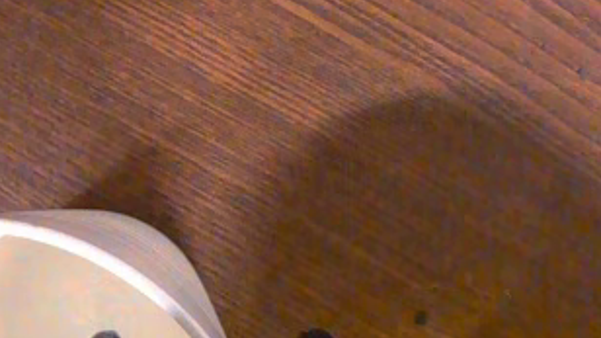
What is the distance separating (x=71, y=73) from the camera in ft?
0.51

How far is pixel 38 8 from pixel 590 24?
0.462 ft

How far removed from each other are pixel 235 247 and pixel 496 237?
0.07 metres

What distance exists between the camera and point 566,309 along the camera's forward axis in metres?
0.17

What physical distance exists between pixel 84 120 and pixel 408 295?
94 mm

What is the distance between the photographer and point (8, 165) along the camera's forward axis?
6.07 inches

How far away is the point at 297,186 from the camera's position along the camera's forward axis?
16.3 centimetres

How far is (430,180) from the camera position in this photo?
0.17m

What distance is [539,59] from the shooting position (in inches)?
6.65

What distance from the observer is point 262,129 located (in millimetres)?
161

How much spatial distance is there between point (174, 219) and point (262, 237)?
23mm

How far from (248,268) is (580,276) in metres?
0.09

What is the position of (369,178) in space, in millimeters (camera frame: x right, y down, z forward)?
(17, 2, 165)

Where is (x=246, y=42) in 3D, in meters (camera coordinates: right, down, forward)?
(-0.014, -0.032, 0.160)

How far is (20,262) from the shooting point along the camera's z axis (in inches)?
6.16

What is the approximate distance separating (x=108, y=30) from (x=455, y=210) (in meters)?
0.10

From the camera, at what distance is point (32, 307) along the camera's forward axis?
15.8cm

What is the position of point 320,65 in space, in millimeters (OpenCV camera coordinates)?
(5, -26, 162)
